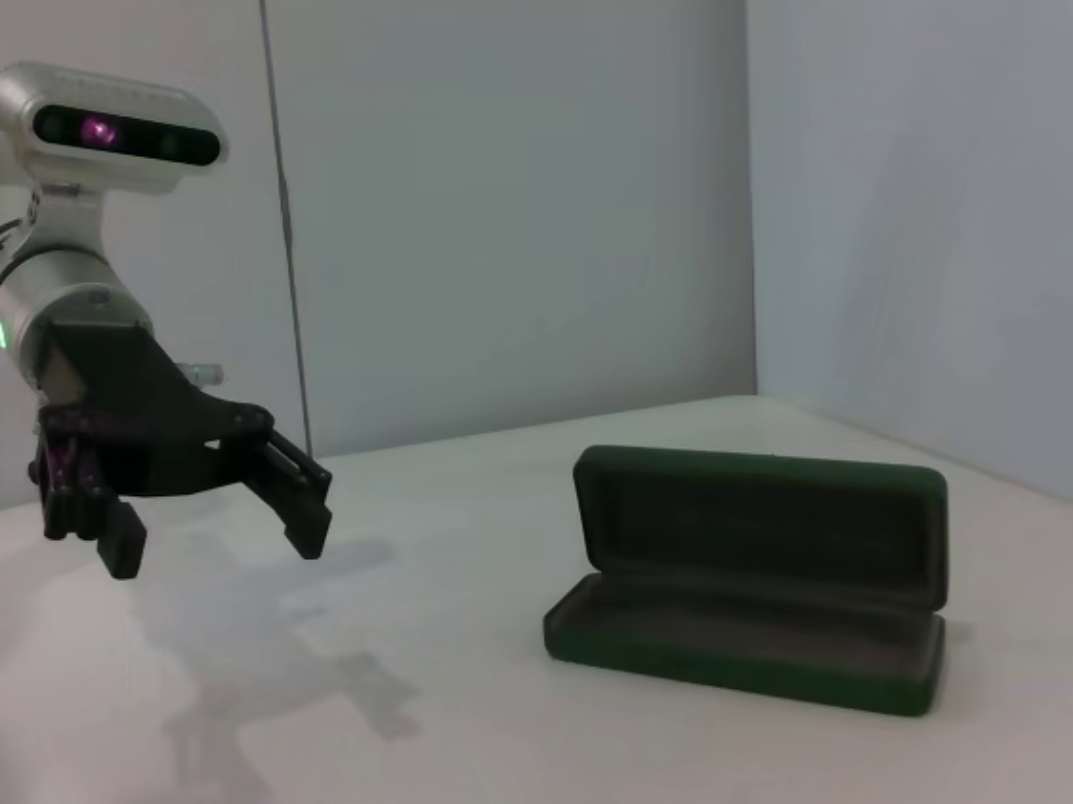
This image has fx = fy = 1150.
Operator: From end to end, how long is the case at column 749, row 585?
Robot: It comes to about 6.4 inches.
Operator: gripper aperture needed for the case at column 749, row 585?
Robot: Looks like 4.1 inches.
